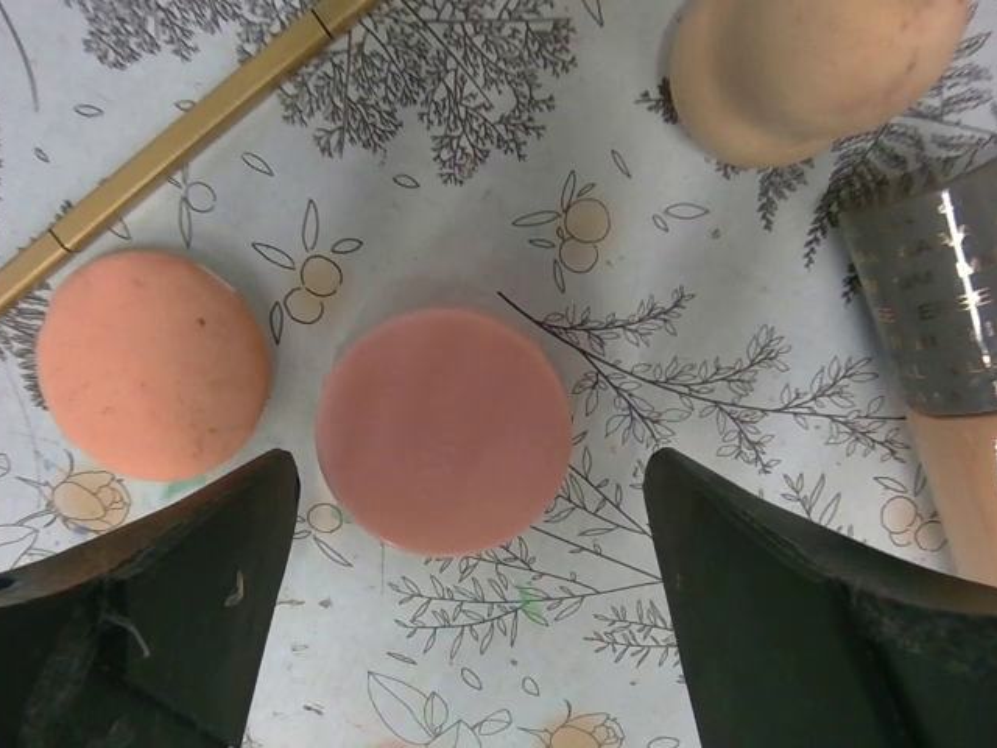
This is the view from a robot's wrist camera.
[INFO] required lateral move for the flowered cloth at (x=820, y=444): right
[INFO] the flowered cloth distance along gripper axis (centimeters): 0.9
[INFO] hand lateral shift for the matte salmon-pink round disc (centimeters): left: 0.5
